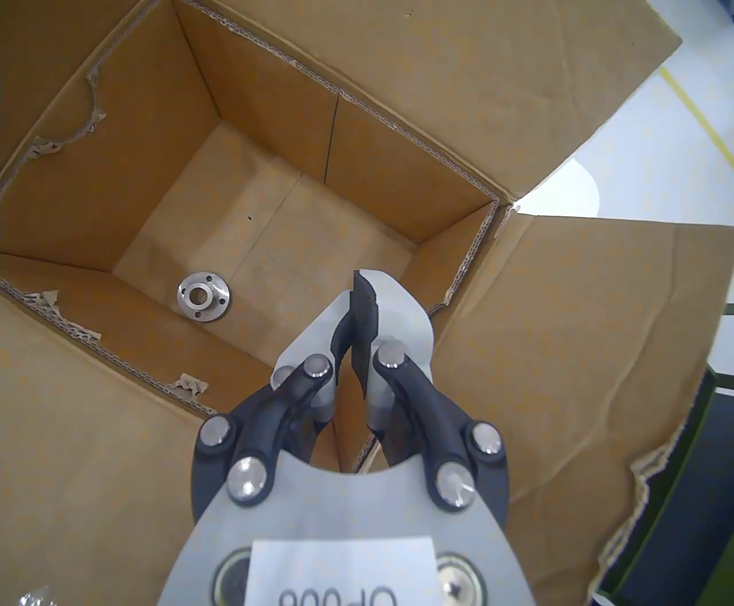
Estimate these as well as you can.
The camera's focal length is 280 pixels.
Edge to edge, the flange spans 5.7 cm.
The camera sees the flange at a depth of 30.9 cm.
